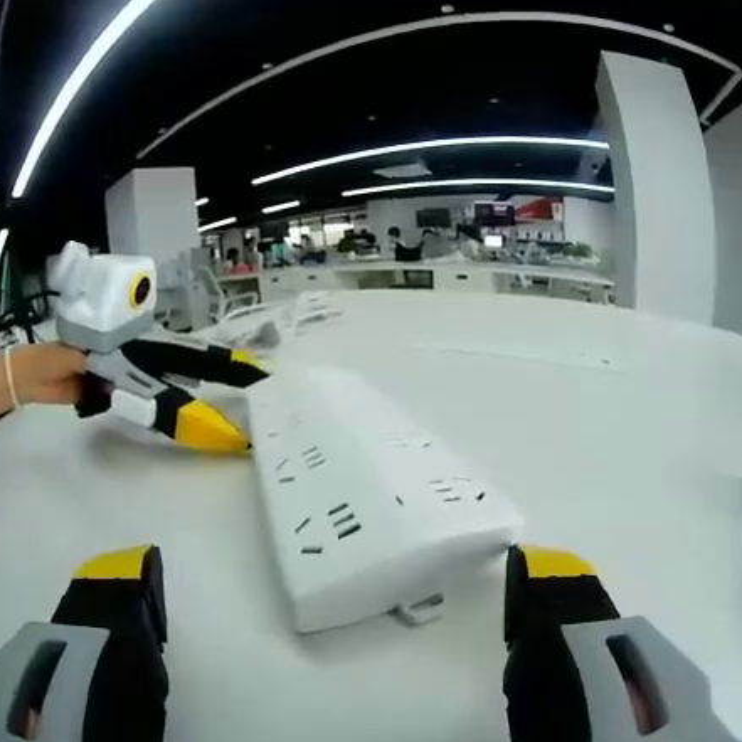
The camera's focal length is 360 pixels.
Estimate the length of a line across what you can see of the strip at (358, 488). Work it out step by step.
Real size ≈ 9.3 cm
Edges: (267, 508), (468, 466)
Apparent size = √((468 - 267)² + (508 - 466)²) = 205 px
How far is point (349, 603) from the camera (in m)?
0.108
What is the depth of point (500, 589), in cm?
12.0
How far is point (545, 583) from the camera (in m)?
0.075
